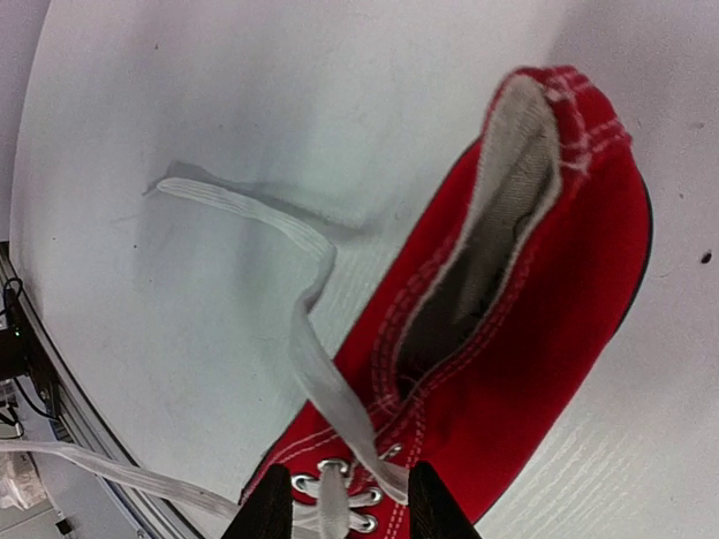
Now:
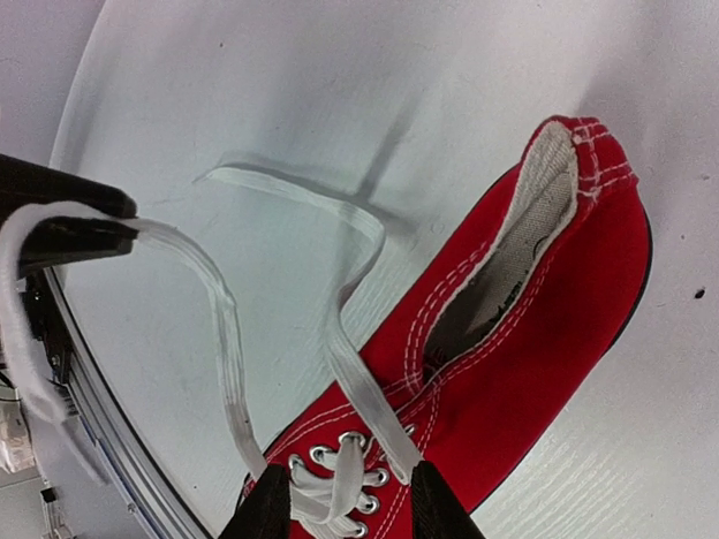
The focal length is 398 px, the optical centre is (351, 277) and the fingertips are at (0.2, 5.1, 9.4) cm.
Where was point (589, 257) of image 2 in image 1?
[578, 240]
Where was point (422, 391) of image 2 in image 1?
[402, 408]
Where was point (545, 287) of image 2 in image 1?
[532, 277]
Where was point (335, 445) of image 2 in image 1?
[316, 473]
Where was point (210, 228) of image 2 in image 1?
[167, 243]
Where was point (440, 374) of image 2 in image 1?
[421, 386]
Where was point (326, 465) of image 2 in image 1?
[310, 494]
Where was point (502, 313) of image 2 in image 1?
[485, 309]
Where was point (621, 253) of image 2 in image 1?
[615, 231]
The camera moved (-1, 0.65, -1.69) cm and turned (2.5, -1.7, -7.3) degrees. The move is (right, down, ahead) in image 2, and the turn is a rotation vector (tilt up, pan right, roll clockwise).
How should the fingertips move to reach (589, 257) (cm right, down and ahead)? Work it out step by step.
In image 1: (578, 240)
Lens distortion: significant, but it mostly cancels in the depth
Corrected for the turn = (578, 240) rotated by (-2.5, 1.7, 7.3) degrees = (595, 287)
Disparity in y = 287 - 257 = 30 px
Pixels from centre = 287 - 277 = 10 px
Depth = (focal length · move down - pixels from centre · move ahead) / disparity = (398 · 0.65 - 10 · (-1.69)) / 30 = (258.7 - (-16.9)) / 30 = 275.6 / 30 = 9.2 cm
Right of the camera ≈ 6.3 cm
Down from the camera ≈ -0.5 cm
Offset = (right, down, depth) - fingertips = (6.3, -0.5, 9.2) - (0.2, 5.1, 9.4) = (6.1, -5.6, -0.2) cm
Would closing now pinch that exact spot? no
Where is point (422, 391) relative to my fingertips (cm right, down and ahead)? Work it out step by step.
In image 1: (402, 408)
Lens distortion: small
Corrected for the turn = (402, 408) rotated by (-2.5, 1.7, 7.3) degrees = (396, 434)
Disparity in y = 434 - 391 = 43 px
Pixels from centre = 434 - 277 = 157 px
Depth = (focal length · move down - pixels from centre · move ahead) / disparity = (398 · 0.65 - 157 · (-1.69)) / 43 = (258.7 - (-265.33)) / 43 = 524.03 / 43 = 12.2 cm
Right of the camera ≈ 2.3 cm
Down from the camera ≈ 3.6 cm
Offset = (right, down, depth) - fingertips = (2.3, 3.6, 12.2) - (0.2, 5.1, 9.4) = (2.1, -1.5, 2.8) cm
Would closing now pinch that exact spot? no
